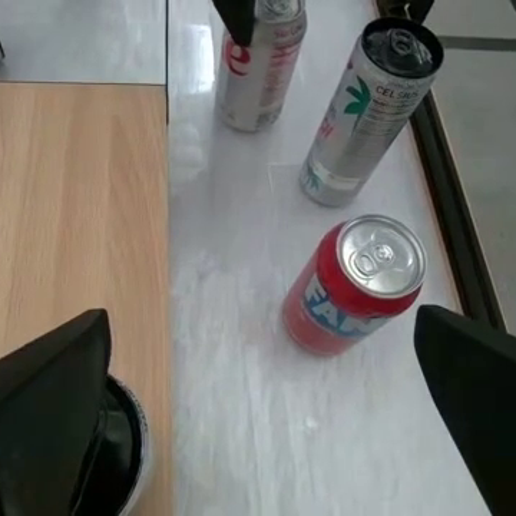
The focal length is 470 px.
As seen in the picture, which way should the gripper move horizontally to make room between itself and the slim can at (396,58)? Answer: Left.
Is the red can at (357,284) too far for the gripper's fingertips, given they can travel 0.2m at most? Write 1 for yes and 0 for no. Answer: 0
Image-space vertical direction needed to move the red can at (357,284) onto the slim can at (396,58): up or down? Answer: Up.
